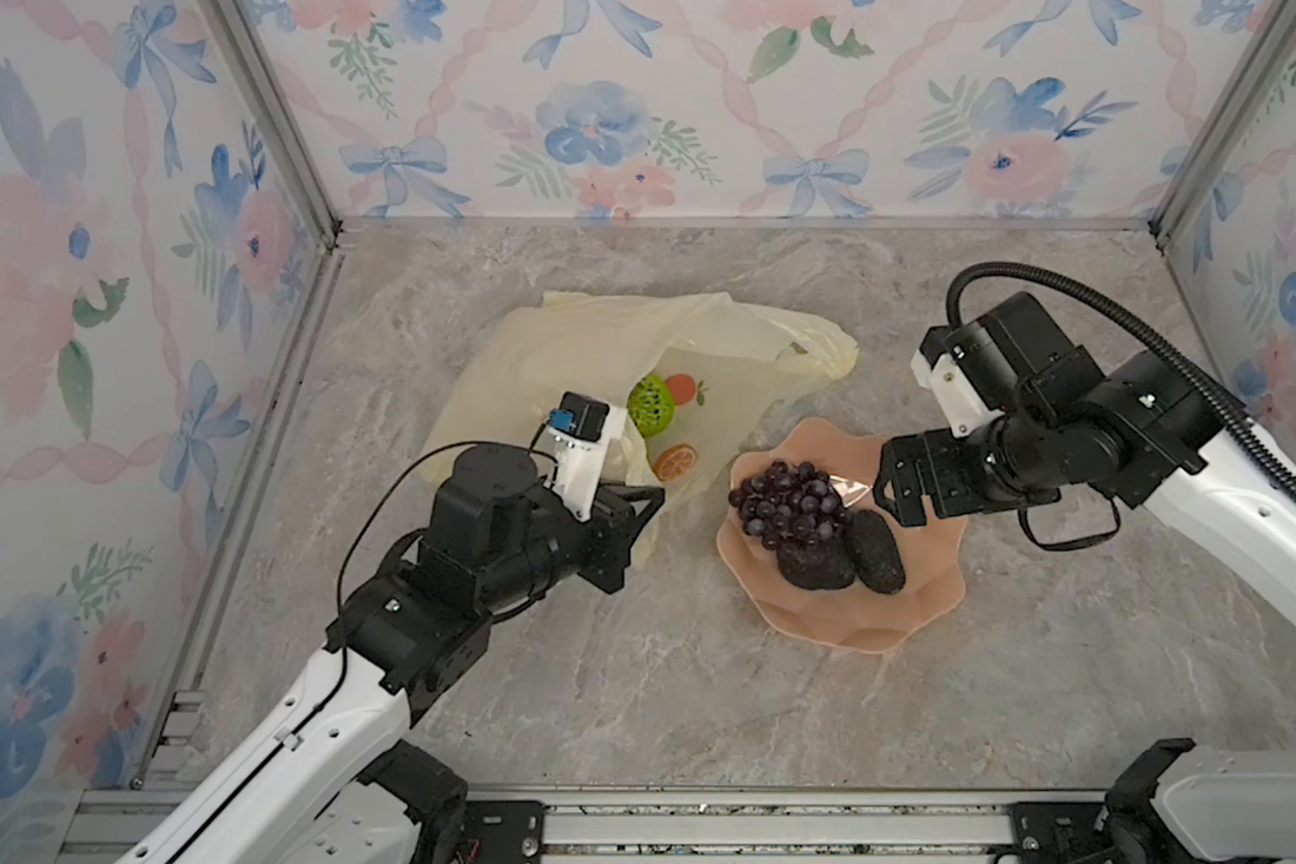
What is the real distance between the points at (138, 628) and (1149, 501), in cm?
90.6
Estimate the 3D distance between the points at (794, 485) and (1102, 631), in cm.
33.8
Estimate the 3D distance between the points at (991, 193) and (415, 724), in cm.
101.6
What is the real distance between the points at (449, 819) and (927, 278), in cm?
85.0
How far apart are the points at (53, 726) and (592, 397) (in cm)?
54.0
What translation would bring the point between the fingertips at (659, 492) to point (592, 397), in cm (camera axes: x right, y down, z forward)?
-4.9, -8.9, -7.8
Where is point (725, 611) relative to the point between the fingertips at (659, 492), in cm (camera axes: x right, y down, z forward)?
6.2, 14.6, 12.7
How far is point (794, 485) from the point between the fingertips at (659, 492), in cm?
20.5
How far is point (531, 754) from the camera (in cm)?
81.0
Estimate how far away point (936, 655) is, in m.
0.87
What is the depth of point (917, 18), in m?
1.05
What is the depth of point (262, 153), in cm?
113.0
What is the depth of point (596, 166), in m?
1.21
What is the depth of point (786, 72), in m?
1.10
